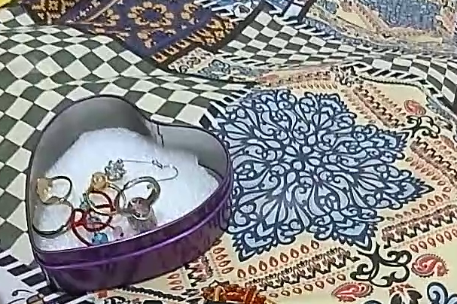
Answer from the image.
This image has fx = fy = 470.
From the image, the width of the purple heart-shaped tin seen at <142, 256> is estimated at 9.6cm.
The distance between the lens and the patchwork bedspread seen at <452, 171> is 22.2cm.
